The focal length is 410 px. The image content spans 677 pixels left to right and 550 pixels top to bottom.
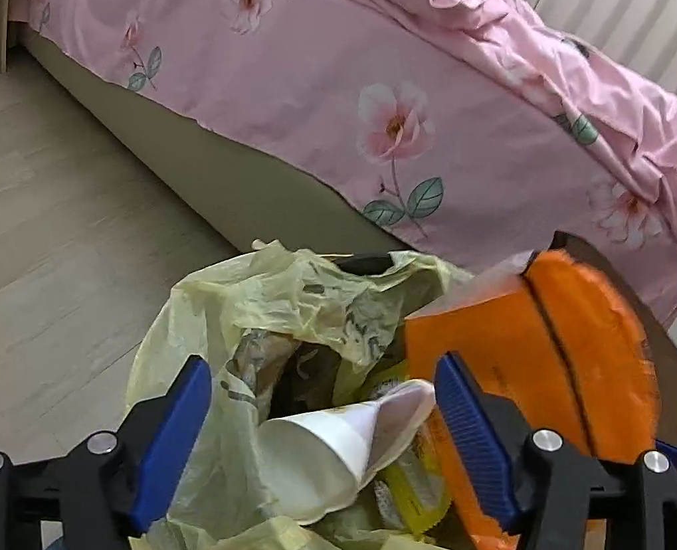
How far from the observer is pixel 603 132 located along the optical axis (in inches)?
15.06

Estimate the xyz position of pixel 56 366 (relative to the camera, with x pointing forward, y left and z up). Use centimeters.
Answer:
(55.2, 46.8, -15.9)

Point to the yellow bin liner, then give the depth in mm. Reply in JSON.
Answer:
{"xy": [259, 303], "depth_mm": 176}

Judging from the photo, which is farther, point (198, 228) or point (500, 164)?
point (198, 228)

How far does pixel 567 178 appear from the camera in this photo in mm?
423

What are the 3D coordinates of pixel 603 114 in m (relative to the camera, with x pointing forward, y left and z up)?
(0.377, -0.313, 0.183)

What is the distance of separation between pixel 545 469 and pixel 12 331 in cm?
77.5

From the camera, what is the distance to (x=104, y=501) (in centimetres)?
5.5

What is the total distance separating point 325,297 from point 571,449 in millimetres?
130

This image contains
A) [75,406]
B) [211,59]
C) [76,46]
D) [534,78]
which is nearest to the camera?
[534,78]

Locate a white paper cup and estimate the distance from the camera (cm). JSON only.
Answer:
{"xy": [325, 456], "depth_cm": 13.8}

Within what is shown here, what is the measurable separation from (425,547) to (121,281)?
71.8 cm

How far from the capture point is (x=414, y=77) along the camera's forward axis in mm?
460

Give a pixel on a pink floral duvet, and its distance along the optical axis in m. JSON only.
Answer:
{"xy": [359, 58], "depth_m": 0.483}

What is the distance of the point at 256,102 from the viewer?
0.594 m

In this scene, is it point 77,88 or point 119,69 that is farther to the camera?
point 77,88

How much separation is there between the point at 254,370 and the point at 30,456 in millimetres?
578

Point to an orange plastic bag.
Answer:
[538,363]

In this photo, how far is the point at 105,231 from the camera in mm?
746

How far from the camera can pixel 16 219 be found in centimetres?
66.3

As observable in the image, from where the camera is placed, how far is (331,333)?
191 millimetres
